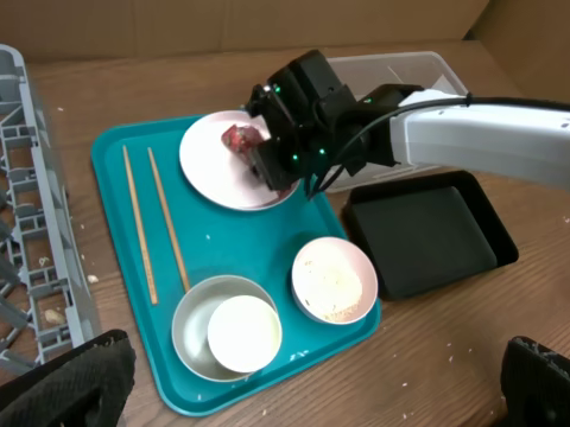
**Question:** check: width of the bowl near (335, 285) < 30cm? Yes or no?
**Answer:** Yes.

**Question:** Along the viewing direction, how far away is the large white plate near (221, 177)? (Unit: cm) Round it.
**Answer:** 58cm.

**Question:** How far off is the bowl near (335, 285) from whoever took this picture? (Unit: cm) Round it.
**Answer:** 54cm.

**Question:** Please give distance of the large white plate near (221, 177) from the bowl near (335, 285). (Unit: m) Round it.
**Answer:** 0.23m.

